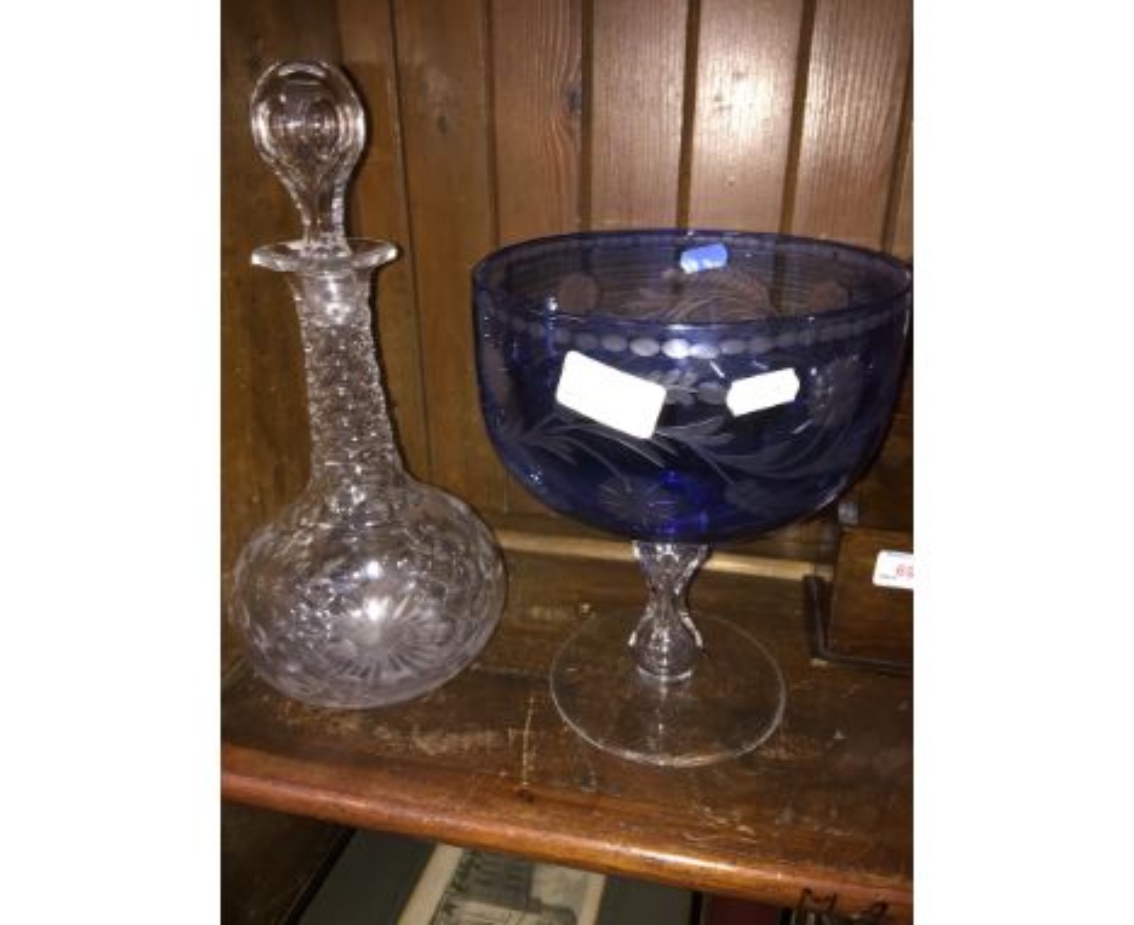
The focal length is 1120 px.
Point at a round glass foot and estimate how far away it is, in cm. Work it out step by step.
Location: (674, 705)
Edges: (551, 684), (783, 705)
Apparent size = sqrt((783 - 551)**2 + (705 - 684)**2) = 233 px
Real size ~ 11.3 cm
Depth = focal length * real size / apparent size = 1120 * 11.3 / 233 = 54.3 cm
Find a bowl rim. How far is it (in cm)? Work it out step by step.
Location: (696, 325)
Edges: (473, 277), (909, 286)
Apparent size = sqrt((909 - 473)**2 + (286 - 277)**2) = 436 px
Real size ~ 16.4 cm
Depth = focal length * real size / apparent size = 1120 * 16.4 / 436 = 42.1 cm
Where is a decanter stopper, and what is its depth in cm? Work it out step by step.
Location: (311, 144)
Edges: (294, 61), (330, 253)
Apparent size = sqrt((330 - 294)**2 + (253 - 61)**2) = 195 px
Real size ~ 8.4 cm
Depth = focal length * real size / apparent size = 1120 * 8.4 / 195 = 48.2 cm
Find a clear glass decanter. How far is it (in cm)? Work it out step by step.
Location: (362, 509)
Edges: (304, 64), (381, 703)
Apparent size = sqrt((381 - 304)**2 + (703 - 64)**2) = 644 px
Real size ~ 30.3 cm
Depth = focal length * real size / apparent size = 1120 * 30.3 / 644 = 52.7 cm
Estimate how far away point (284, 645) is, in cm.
51.8
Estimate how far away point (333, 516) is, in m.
0.539
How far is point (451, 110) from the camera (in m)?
0.594
